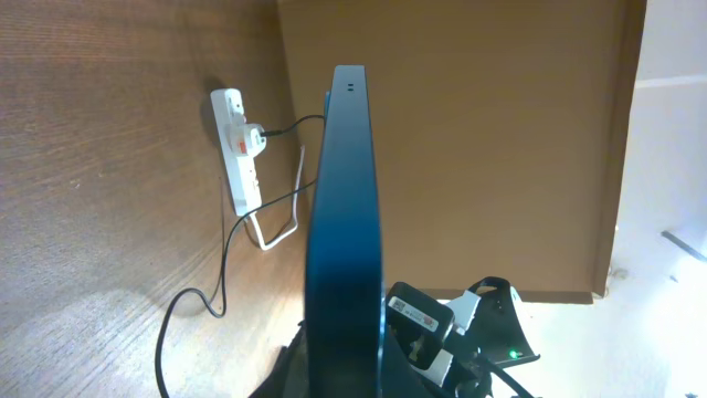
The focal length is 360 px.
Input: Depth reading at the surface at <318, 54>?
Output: ~901 mm
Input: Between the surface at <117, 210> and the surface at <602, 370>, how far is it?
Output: ~3364 mm
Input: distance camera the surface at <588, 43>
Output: ~795 mm
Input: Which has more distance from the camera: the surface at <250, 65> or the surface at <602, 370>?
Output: The surface at <602, 370>
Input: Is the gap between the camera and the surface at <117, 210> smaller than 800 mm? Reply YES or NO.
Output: YES
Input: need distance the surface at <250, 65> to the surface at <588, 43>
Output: ~739 mm
